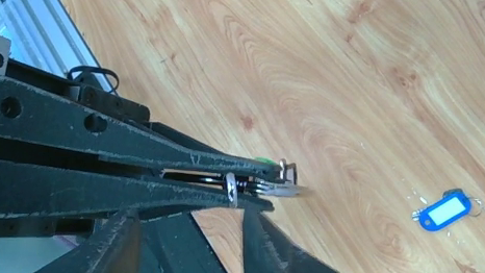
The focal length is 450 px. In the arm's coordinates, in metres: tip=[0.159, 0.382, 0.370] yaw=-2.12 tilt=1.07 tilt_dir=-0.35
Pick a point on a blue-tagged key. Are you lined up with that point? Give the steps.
Blue-tagged key: at (450, 208)
Spot straight below the gripper: (304, 226)
Gap right in the picture ≈ 0.138 m
Gap up in the picture ≈ 0.015 m
Picture right, in the arm's axes = (cos(yaw), sin(yaw)) = (cos(-2.12), sin(-2.12)) = (-0.522, -0.853)
Picture up, in the arm's axes = (-sin(yaw), cos(yaw)) = (0.853, -0.522)
Move = gap right · picture right + gap up · picture up = 0.138 · (-0.522, -0.853) + 0.015 · (0.853, -0.522) = (-0.059, -0.126) m
New position = tip + move = (0.159, 0.382) + (-0.059, -0.126) = (0.100, 0.256) m
Length of the move = √((-0.059)² + (-0.126)²) = 0.139 m
Lined up (within 0.02 m)? 0.139 ≥ 0.02, so no
